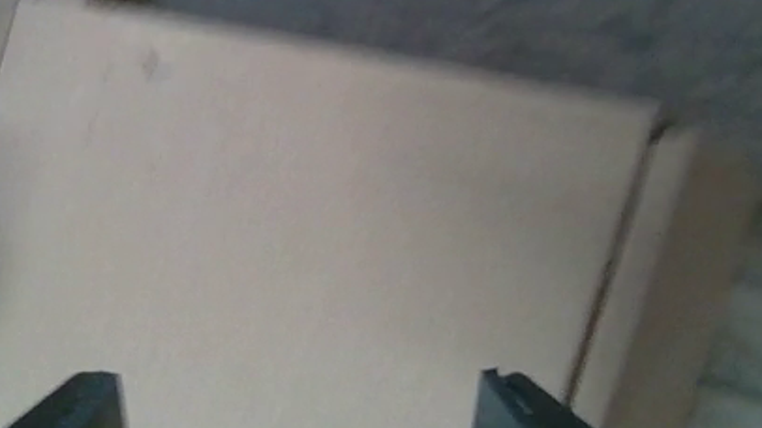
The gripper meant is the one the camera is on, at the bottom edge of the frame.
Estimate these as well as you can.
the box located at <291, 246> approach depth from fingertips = 7.2 centimeters
